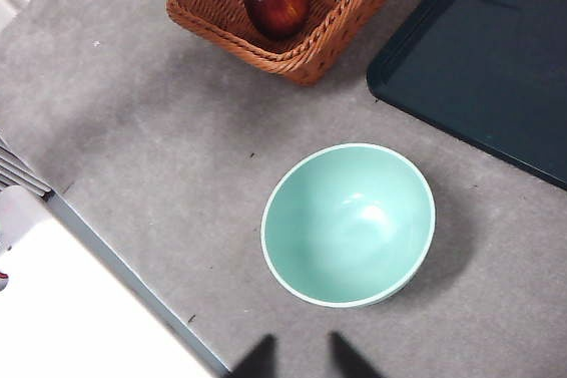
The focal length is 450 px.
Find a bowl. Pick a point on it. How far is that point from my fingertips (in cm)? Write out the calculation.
Where the fingertips would meet: at (304, 347), depth ≈ 12.3 cm
Bowl: at (350, 222), depth ≈ 36.1 cm
Ahead = object depth - fingertip depth = 36.1 - 12.3 = 23.8 cm
Right of the fingertips ≈ 3.9 cm
Down from the fingertips ≈ -4.4 cm
Distance = √(ahead² + right² + down²) = √(23.8² + 3.9² + (-4.4)²) = 24.5 cm
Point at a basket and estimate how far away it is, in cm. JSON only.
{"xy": [303, 45], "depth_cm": 36.5}
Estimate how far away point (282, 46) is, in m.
0.450
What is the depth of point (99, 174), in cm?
47.5
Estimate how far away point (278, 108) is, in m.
0.432
